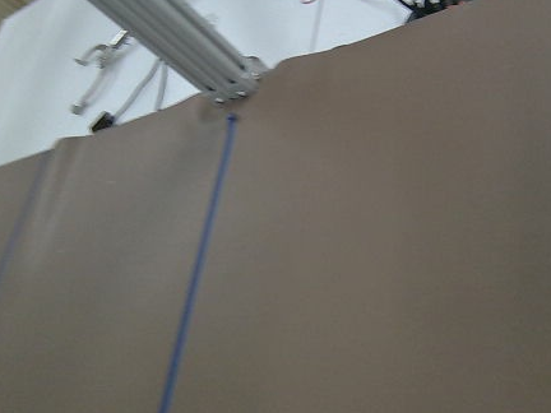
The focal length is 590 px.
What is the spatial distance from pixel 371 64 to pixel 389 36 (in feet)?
0.096

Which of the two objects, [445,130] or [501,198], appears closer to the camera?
[501,198]

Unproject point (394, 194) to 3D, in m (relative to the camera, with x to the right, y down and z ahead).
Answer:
(0.085, -0.009, 0.412)

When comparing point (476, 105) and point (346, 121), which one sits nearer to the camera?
point (476, 105)

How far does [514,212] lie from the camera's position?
37.3 cm

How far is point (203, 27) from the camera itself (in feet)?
1.557

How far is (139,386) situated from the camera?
16.93 inches

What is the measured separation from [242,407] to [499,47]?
0.314 m

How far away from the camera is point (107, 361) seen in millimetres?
450

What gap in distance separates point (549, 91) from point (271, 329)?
0.836 ft

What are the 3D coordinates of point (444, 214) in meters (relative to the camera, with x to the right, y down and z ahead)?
(0.114, 0.006, 0.392)

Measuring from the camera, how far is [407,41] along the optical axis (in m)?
0.461

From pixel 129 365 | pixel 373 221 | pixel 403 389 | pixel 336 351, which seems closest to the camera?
pixel 403 389

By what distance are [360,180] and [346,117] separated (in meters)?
0.057

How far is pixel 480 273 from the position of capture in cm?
36.7

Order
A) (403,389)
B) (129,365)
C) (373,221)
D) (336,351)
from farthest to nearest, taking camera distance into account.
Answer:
1. (129,365)
2. (373,221)
3. (336,351)
4. (403,389)

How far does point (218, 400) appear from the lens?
401 mm

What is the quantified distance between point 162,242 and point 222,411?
142mm

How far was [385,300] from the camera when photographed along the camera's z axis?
384 mm

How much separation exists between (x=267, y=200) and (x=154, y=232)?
0.323ft

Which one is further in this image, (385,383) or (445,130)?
(445,130)

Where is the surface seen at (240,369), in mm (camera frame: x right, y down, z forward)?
(-23, 110, 404)

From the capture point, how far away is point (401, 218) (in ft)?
1.320
